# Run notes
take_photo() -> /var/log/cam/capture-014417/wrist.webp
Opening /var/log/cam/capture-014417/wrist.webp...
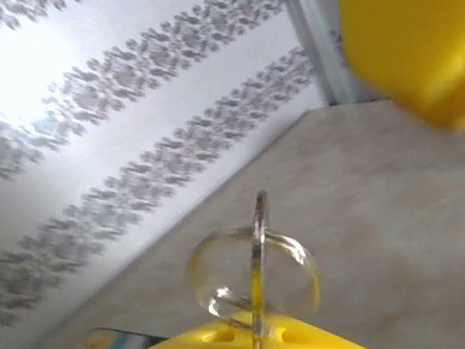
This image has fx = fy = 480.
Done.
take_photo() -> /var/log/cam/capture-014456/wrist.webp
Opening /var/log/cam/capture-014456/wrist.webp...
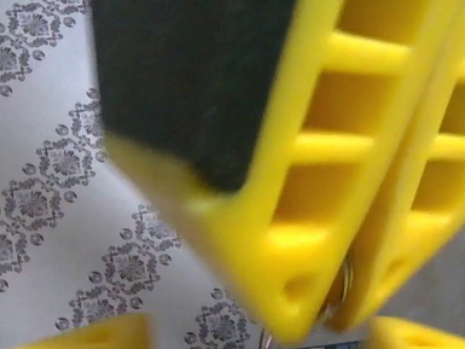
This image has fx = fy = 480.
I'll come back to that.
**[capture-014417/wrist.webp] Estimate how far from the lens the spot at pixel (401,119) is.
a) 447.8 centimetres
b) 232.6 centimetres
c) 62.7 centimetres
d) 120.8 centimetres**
c

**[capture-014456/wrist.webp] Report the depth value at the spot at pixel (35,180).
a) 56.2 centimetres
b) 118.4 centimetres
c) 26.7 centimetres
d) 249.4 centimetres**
a

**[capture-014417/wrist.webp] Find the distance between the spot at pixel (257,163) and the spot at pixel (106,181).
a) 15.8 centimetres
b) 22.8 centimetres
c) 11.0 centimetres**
b

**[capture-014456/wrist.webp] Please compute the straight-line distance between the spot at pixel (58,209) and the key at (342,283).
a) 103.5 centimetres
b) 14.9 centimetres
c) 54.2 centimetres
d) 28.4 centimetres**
c

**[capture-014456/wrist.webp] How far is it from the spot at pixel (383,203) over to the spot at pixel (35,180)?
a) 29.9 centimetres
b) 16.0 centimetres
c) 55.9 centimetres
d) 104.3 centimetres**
c

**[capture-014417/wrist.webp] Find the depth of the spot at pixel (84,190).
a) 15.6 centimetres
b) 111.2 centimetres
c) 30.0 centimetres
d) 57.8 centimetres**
d

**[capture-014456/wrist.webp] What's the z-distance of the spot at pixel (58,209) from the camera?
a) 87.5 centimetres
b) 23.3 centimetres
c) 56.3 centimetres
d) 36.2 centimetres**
c

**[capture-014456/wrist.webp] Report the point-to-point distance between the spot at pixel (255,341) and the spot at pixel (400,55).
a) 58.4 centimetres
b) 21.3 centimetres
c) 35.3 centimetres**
a

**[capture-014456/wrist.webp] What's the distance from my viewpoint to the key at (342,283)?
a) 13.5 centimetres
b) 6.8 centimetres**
b

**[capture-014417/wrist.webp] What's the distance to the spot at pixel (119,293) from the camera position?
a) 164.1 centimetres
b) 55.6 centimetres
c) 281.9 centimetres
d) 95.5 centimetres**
b

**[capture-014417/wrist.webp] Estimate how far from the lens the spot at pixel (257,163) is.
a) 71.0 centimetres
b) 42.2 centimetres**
a

